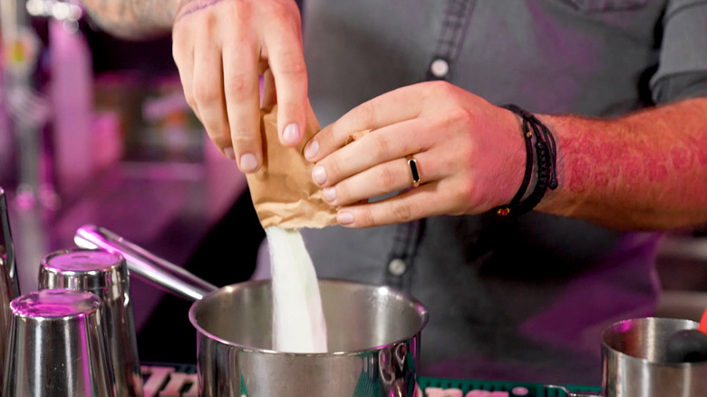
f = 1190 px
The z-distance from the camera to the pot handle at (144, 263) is 83.1 cm.
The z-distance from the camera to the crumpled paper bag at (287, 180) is 81.7 cm.
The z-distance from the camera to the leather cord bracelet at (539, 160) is 86.1 cm.
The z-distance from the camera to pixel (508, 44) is 104.6 cm.
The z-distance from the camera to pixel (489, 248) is 107.7 cm.
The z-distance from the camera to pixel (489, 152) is 81.9 cm.
